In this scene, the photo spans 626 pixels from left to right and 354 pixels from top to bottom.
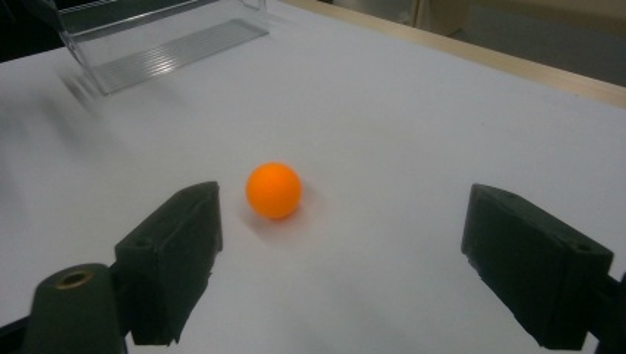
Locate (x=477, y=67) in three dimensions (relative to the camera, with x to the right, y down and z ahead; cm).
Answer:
(20.5, -13.7, 39.4)

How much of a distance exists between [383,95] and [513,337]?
258 mm

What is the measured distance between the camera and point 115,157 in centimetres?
30.2

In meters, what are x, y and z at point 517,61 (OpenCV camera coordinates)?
(0.277, -0.157, 0.428)

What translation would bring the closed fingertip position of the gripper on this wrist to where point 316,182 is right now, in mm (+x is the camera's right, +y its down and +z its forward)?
(-5, -5, 156)

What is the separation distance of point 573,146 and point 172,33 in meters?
0.453

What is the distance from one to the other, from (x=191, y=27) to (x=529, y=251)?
0.450 m

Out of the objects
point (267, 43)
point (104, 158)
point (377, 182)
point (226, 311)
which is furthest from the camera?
point (267, 43)

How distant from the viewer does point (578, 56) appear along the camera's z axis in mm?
1684

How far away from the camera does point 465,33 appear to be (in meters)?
1.997

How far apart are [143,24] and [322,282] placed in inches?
14.17

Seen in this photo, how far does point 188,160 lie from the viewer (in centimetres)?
29.4

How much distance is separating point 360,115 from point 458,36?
6.652 feet

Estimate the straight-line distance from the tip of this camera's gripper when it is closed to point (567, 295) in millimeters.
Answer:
66

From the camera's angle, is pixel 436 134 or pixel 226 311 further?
pixel 436 134

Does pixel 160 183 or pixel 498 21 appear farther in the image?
pixel 498 21

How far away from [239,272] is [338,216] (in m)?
0.082

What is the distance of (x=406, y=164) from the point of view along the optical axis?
0.279m

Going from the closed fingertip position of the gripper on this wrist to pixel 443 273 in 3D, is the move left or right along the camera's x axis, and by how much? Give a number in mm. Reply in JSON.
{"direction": "right", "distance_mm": 77}

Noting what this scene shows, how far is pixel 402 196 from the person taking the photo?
25.4 centimetres

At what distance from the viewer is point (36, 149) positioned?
315mm

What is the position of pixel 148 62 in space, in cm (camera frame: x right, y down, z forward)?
(-20.4, -14.4, 39.8)

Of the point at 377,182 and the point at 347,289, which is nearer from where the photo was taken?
the point at 347,289

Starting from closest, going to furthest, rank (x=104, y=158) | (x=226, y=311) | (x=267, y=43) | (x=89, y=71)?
(x=226, y=311) → (x=104, y=158) → (x=89, y=71) → (x=267, y=43)

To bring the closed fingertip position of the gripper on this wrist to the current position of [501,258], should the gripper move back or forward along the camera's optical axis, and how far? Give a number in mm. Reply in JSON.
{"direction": "back", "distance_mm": 32}

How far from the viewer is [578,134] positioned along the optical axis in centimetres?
29.7

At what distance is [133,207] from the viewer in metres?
0.257
